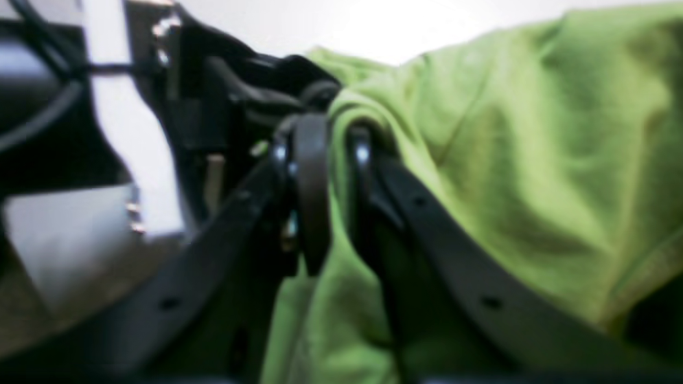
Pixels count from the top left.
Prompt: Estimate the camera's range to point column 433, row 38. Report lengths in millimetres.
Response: 214

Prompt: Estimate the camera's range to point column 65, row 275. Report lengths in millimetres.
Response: 212

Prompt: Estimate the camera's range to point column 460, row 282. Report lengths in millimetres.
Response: 62

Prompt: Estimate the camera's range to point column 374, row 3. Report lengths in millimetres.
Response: 224

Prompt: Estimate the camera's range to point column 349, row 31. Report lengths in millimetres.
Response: 222

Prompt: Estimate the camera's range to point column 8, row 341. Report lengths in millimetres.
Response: 1030

